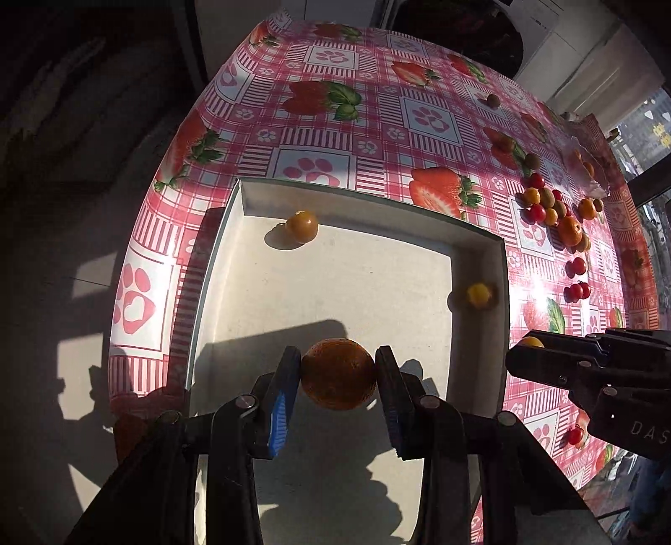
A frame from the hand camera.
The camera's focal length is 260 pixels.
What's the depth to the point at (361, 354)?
0.12 metres, roughly.
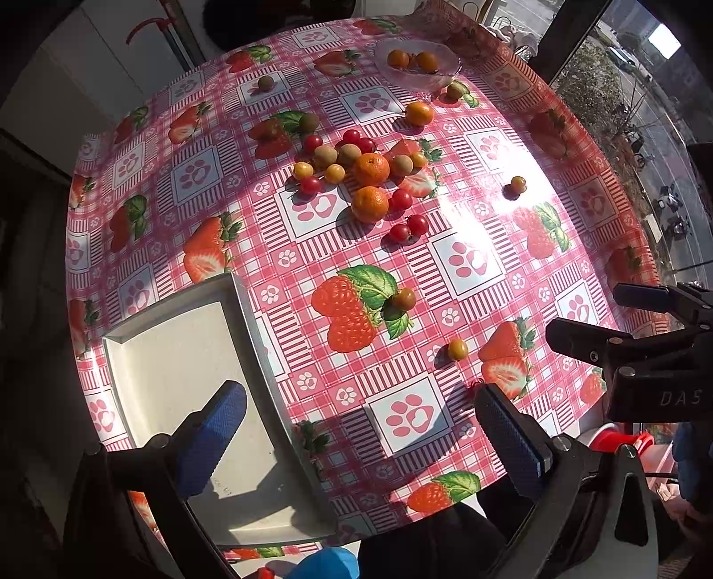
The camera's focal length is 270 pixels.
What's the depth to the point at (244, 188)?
0.28 metres, roughly.
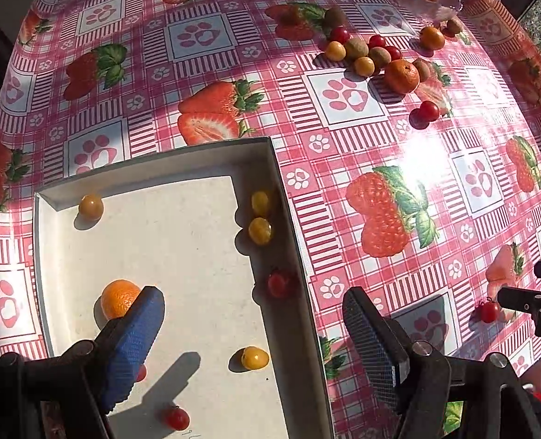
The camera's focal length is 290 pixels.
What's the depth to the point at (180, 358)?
0.20 metres, roughly.
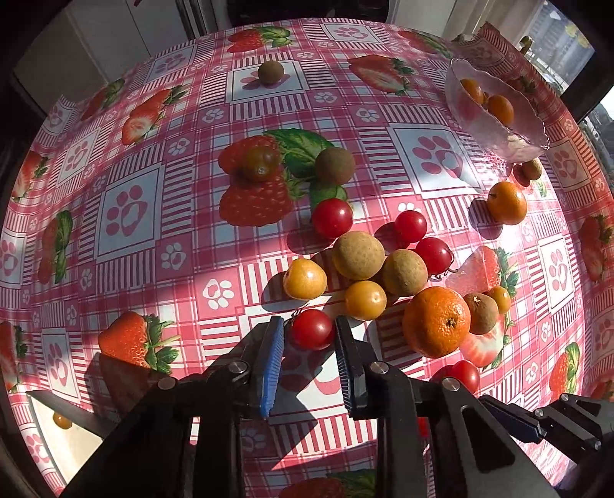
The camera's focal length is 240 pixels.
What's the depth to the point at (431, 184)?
0.15 metres, roughly.
